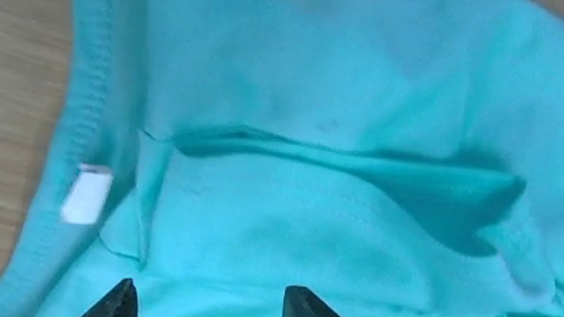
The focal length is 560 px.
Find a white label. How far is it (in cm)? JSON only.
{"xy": [86, 200], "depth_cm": 20.3}
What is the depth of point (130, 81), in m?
0.196
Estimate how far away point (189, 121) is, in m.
0.179
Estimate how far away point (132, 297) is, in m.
0.137
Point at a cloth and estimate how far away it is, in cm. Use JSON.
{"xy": [331, 114], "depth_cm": 18.8}
